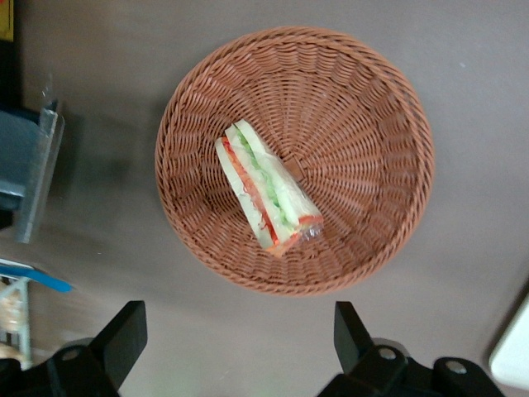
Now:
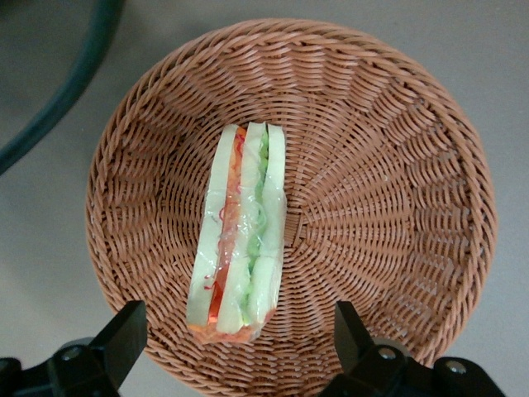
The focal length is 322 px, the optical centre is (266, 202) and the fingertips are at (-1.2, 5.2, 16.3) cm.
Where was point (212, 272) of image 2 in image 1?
[260, 219]
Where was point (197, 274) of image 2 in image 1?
[252, 225]
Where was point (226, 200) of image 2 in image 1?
[242, 181]
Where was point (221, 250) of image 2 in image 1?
[256, 206]
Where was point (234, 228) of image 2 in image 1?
[255, 192]
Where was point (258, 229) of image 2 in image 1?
[267, 183]
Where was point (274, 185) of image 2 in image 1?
[260, 154]
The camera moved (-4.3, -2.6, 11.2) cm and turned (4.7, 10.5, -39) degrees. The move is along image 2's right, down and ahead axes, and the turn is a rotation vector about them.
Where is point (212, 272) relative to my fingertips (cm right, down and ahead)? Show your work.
Same point in image 1: (260, 219)
Lens distortion: small
Without the rotation = (260, 219) rotated by (-4.7, -10.5, 39) degrees = (186, 217)
Disparity in y = 217 − 272 = -55 px
Pixels from centre = 217 − 202 = 15 px
Depth = (focal length × move down − pixels from centre × move ahead) / disparity = (322 × (-2.6) − 15 × 11.2) / (-55) = (-837.2 − 168) / (-55) = -1005.2 / (-55) = 18.3 cm
Right of the camera = (x − centre x) × depth / focal length = (212 − 266) × 18.3 / 322 = -3.1 cm
Down from the camera = (y − centre y) × depth / focal length = (272 − 202) × 18.3 / 322 = 4.0 cm
Offset = (right, down, depth) − fingertips = (-3.1, 4.0, 18.3) − (-1.2, 5.2, 16.3) = (-1.9, -1.2, 2.0) cm
Between the fingers? no
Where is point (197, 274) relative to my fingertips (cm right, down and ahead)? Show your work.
Same point in image 1: (252, 225)
Lens distortion: small
Without the rotation = (252, 225) rotated by (-4.7, -10.5, 39) degrees = (175, 216)
Disparity in y = 216 − 274 = -58 px
Pixels from centre = 216 − 202 = 14 px
Depth = (focal length × move down − pixels from centre × move ahead) / disparity = (322 × (-2.6) − 14 × 11.2) / (-58) = (-837.2 − 156.8) / (-58) = -994 / (-58) = 17.1 cm
Right of the camera = (x − centre x) × depth / focal length = (197 − 266) × 17.1 / 322 = -3.7 cm
Down from the camera = (y − centre y) × depth / focal length = (274 − 202) × 17.1 / 322 = 3.8 cm
Offset = (right, down, depth) − fingertips = (-3.7, 3.8, 17.1) − (-1.2, 5.2, 16.3) = (-2.5, -1.4, 0.8) cm
Between the fingers? maybe
